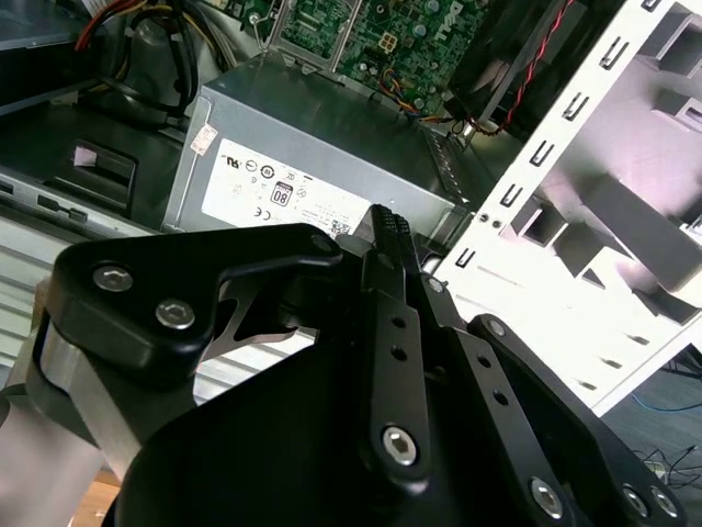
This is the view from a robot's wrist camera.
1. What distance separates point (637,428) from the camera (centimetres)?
181.9
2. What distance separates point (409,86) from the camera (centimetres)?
32.2
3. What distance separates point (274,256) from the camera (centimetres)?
10.1
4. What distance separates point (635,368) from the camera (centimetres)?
48.7
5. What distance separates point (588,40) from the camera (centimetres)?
17.4
